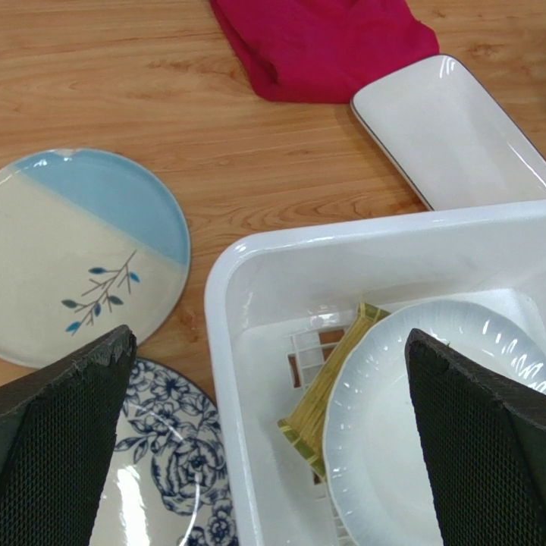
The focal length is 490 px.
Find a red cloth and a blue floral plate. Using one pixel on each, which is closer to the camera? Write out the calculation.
Red cloth: at (315, 46), depth ≈ 50.6 cm
Blue floral plate: at (164, 503), depth ≈ 37.9 cm
Compare the depths: 37.9 < 50.6
Answer: blue floral plate
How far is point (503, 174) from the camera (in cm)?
52.9
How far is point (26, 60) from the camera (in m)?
0.504
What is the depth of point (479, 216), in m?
0.318
